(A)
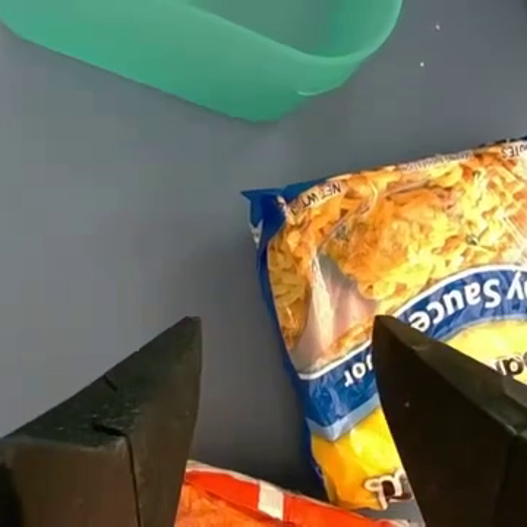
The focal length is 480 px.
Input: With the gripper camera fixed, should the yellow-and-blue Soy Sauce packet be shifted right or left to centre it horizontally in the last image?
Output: left
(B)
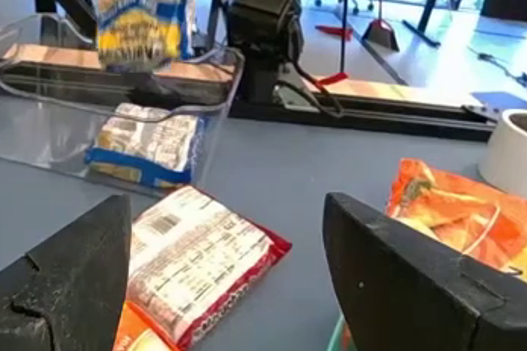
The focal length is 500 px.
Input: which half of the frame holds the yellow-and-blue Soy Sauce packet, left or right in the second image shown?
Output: left
